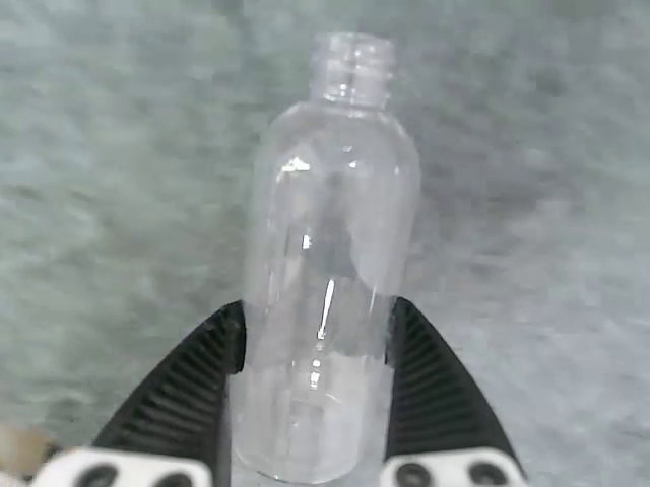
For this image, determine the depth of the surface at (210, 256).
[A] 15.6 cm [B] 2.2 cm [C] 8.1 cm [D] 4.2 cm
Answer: [A] 15.6 cm
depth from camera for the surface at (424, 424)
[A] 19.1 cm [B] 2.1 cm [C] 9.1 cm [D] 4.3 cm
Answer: [C] 9.1 cm
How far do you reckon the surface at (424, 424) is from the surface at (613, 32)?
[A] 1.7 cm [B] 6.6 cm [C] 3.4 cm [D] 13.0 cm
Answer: [D] 13.0 cm
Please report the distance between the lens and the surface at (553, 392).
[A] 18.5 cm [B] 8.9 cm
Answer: [A] 18.5 cm
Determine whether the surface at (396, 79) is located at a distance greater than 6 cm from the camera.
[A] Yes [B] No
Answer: [A] Yes
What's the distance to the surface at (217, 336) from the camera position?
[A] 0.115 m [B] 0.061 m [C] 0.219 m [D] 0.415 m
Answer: [A] 0.115 m
